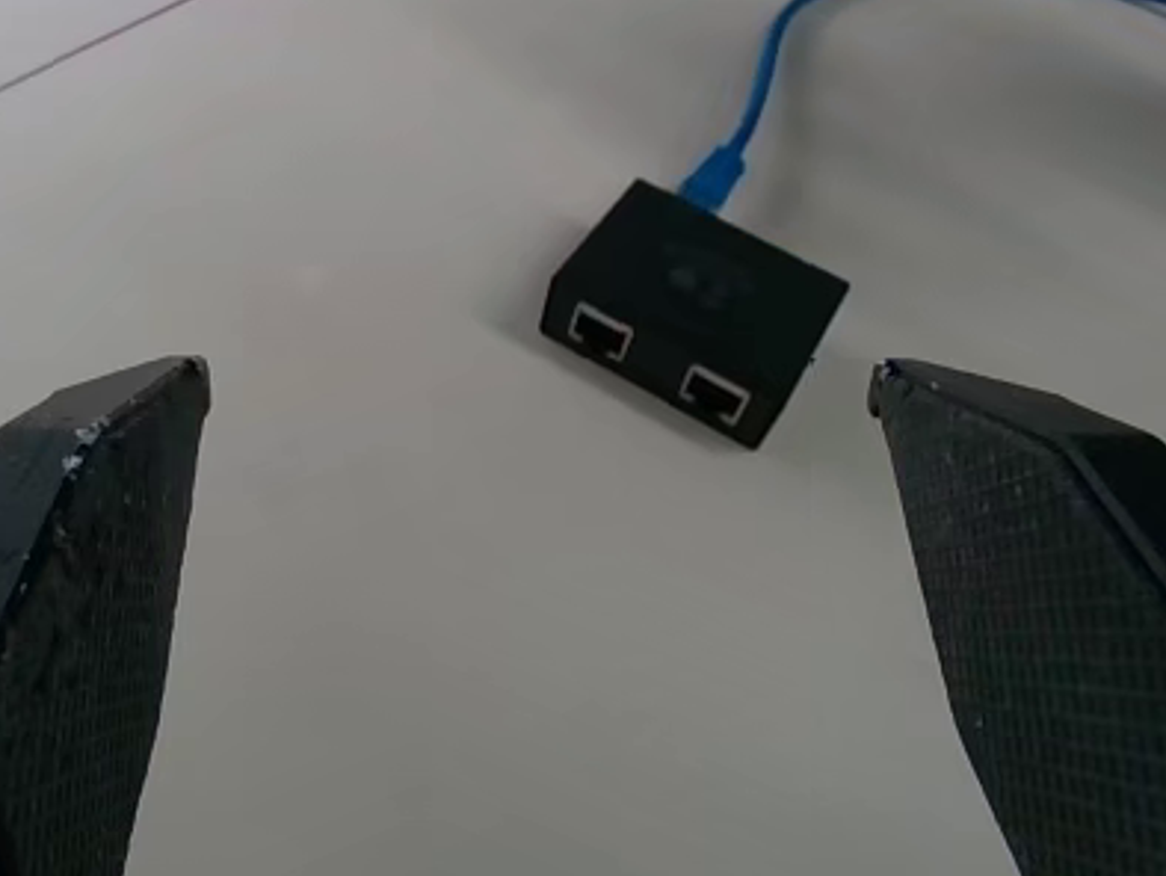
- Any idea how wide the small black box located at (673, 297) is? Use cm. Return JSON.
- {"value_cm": 5.1}
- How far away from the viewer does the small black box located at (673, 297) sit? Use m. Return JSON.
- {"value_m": 0.236}
